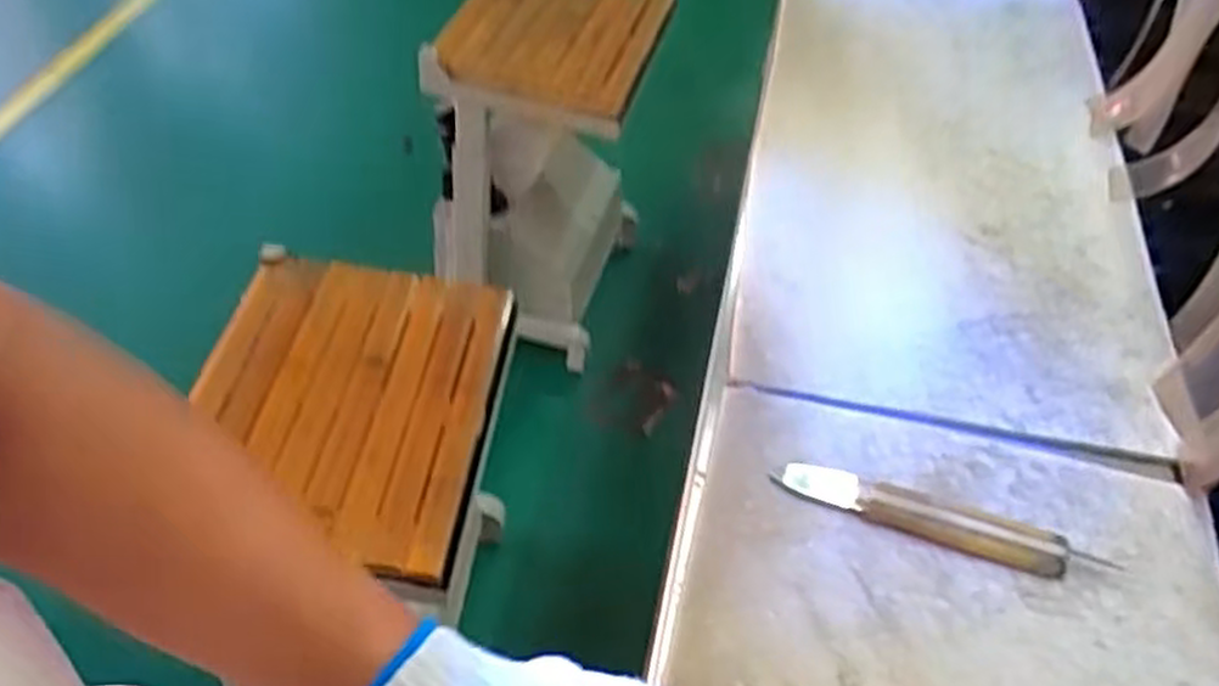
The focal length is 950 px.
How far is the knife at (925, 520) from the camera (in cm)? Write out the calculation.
Edges: (782, 466), (1117, 569)
Real span across the line of sight ≈ 20.3 cm
Span in pixels = √((1117 - 782)² + (569 - 466)²) = 350 px
Distance from the camera = focal length × real span / span in pixels = 950 × 20.3 / 350 = 55.1 cm
